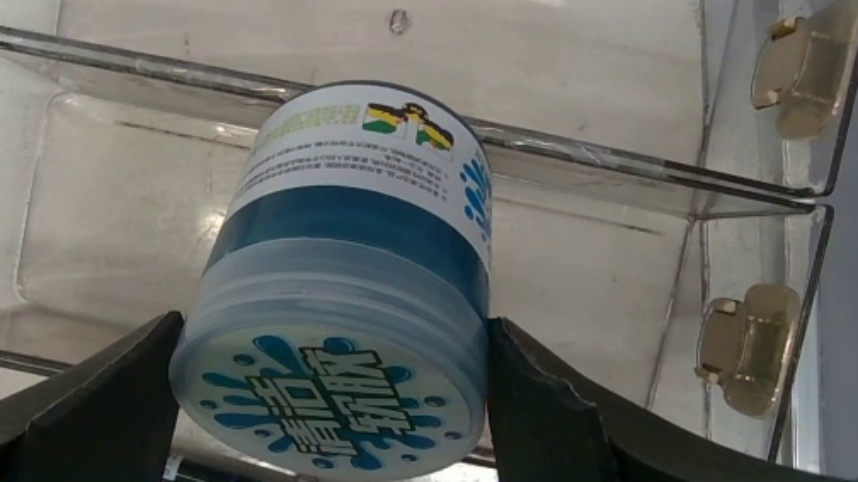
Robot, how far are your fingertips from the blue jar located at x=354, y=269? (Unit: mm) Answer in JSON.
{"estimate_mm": 35}
